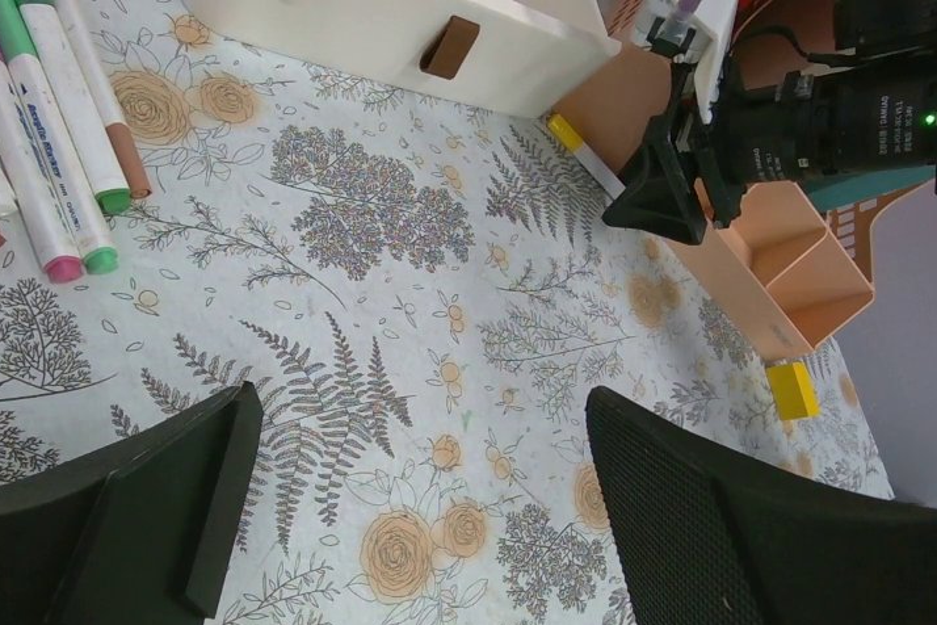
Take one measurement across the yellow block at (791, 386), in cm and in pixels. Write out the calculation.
Actual size ≈ 5.2 cm
Opposite edges: (784, 362), (801, 418)
Apparent size = √((801 − 784)² + (418 − 362)²) = 59 px
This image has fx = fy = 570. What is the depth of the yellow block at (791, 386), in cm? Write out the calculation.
Distance from the camera = focal length × actual size / apparent size = 570 × 5.2 / 59 = 50.2 cm
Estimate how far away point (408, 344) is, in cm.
30.3
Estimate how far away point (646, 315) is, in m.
0.44
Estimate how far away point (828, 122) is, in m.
0.30
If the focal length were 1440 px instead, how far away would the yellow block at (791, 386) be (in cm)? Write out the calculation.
Distance from the camera = focal length × actual size / apparent size = 1440 × 5.2 / 59 = 126.9 cm
